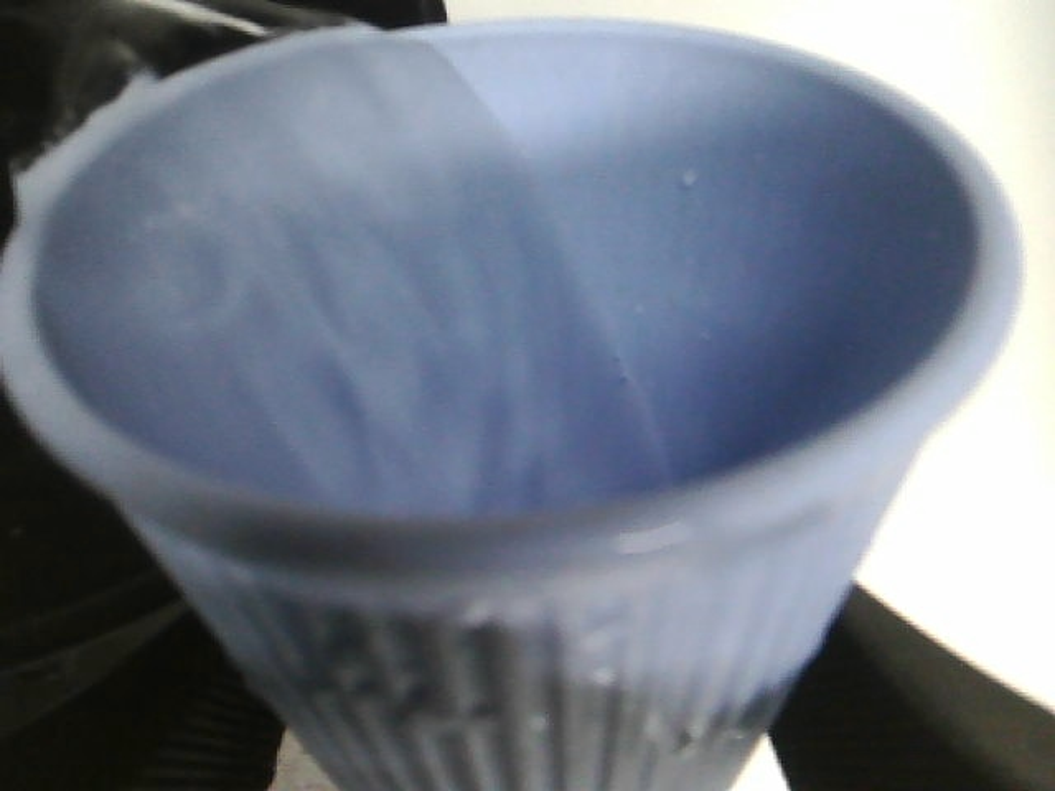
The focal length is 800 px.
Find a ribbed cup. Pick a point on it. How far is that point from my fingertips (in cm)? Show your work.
Where the fingertips would meet: at (538, 597), depth ≈ 11.7 cm
Ribbed cup: at (513, 379), depth ≈ 12.8 cm
Forward = object depth - fingertip depth = 12.8 - 11.7 = 1.1 cm
Right of the fingertips ≈ -0.4 cm
Down from the fingertips ≈ -3.2 cm
Distance = sqrt(forward^2 + right^2 + down^2) = sqrt(1.1^2 + (-0.4)^2 + (-3.2)^2) = 3.4 cm
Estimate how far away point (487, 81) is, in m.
0.105
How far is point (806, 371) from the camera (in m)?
0.093
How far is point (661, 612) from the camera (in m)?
0.055
